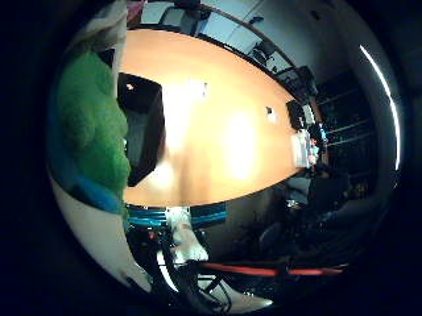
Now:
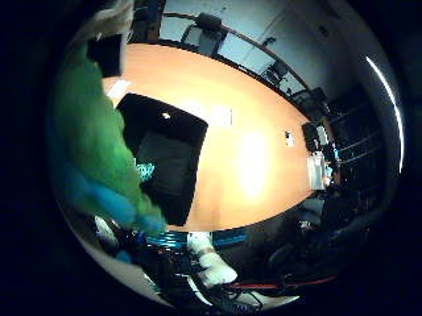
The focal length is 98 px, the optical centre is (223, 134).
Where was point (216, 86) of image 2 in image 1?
[192, 61]
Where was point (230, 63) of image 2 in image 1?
[214, 42]
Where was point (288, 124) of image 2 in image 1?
[271, 101]
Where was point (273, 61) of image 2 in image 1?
[259, 40]
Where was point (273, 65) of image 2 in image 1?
[260, 44]
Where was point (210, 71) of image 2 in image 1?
[186, 48]
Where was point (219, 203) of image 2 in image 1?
[194, 176]
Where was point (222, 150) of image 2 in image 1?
[195, 123]
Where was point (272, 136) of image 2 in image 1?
[253, 111]
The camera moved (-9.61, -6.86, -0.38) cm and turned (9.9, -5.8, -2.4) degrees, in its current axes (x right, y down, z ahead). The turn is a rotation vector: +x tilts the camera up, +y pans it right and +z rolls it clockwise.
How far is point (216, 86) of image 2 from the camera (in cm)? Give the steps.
In image 1: (192, 61)
Lens distortion: too large to triangulate
Depth ≈ 74.4 cm
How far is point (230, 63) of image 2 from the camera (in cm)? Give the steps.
In image 1: (214, 42)
Lens distortion: too large to triangulate
Depth ≈ 226.1 cm
